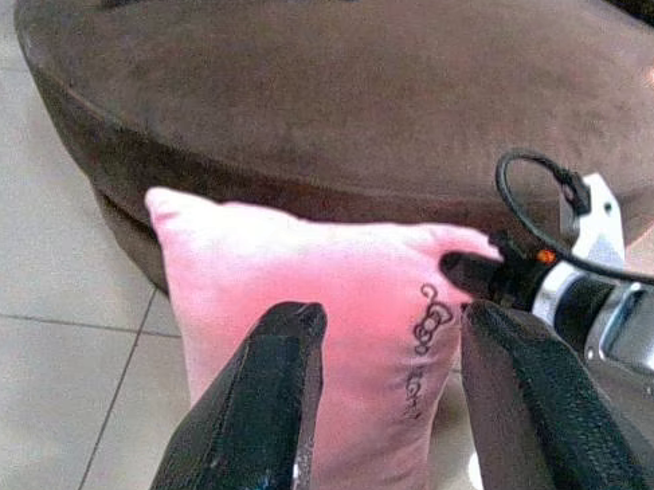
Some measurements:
From where the picture was taken, the spot at (609, 414) is about 6.3 centimeters away.
The scene depth at the pink pillow near (361, 338) is 41.8 centimeters.
The spot at (152, 177) appears at a camera distance of 53.0 centimeters.
Of the spot at (15, 356) and the spot at (211, 306), the lower depth value goes to the spot at (211, 306).
Out of the spot at (555, 15) and the spot at (228, 132), closest to the camera is the spot at (228, 132).
